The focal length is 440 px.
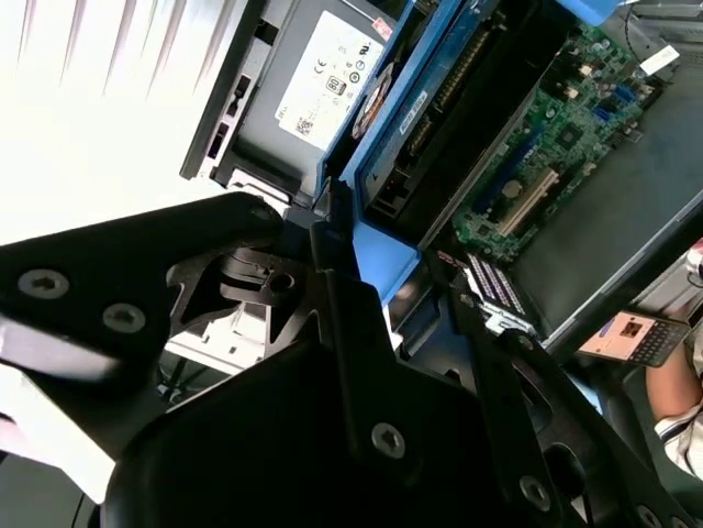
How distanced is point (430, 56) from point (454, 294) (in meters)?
0.075

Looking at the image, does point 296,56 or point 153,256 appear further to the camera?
point 296,56

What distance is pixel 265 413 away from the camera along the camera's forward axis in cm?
6.7

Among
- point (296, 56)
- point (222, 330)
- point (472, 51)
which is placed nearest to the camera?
point (472, 51)

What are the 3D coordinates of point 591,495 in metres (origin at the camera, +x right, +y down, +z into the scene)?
(0.050, 0.049, 0.090)

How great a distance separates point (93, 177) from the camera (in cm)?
48.1

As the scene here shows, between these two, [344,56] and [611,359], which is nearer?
[344,56]

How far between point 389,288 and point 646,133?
1.336 ft

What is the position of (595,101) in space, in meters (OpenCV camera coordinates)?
(0.243, -0.158, 0.425)

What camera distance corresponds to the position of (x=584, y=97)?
42.3 centimetres

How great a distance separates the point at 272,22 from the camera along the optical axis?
257 millimetres

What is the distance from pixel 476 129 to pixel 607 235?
12.75 inches

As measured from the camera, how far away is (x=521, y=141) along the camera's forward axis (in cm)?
44.4

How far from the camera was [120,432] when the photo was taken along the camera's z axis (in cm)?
6.2

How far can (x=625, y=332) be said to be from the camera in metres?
0.585

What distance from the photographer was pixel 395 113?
14.9 cm

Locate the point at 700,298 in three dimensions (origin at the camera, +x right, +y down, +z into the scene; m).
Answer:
(0.565, 0.059, 0.693)

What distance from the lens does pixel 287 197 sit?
31.1 cm

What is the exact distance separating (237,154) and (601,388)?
0.570 meters

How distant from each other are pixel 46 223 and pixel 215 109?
1.183 ft

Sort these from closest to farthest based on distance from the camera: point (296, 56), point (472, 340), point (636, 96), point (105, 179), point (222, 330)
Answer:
point (472, 340) → point (296, 56) → point (636, 96) → point (105, 179) → point (222, 330)

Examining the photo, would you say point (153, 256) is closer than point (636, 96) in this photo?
Yes

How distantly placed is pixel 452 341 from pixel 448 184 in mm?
54
